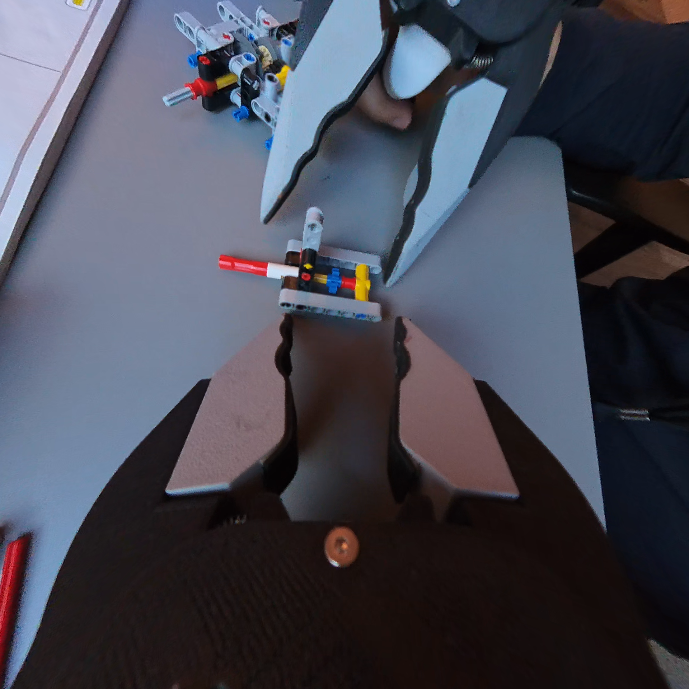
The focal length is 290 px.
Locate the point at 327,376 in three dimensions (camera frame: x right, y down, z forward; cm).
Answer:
(-0.9, 1.7, 15.4)

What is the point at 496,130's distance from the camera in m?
0.137

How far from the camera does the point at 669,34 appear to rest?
0.744 feet

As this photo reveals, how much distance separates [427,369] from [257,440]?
5.7cm

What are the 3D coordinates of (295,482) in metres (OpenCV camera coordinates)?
(-0.023, 0.065, 0.136)

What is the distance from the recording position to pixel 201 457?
68 millimetres

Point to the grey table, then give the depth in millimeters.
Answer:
[112, 335], 130 millimeters

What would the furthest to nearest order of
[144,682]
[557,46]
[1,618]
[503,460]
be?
1. [557,46]
2. [1,618]
3. [503,460]
4. [144,682]

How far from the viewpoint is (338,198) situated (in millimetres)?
187

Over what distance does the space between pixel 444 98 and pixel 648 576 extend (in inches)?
14.65

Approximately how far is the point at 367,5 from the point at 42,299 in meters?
0.184

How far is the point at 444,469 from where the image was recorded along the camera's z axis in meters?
0.066

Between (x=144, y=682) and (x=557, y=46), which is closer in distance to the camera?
(x=144, y=682)

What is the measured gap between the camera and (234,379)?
0.092 m

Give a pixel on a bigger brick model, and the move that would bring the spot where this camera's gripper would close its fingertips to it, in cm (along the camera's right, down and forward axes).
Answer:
(231, 70), offset (-6.3, -13.8, 1.0)

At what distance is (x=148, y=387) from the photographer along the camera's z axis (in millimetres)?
129

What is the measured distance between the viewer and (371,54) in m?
0.123

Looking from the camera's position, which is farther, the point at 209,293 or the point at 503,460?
the point at 209,293

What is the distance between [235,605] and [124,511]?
0.032 m
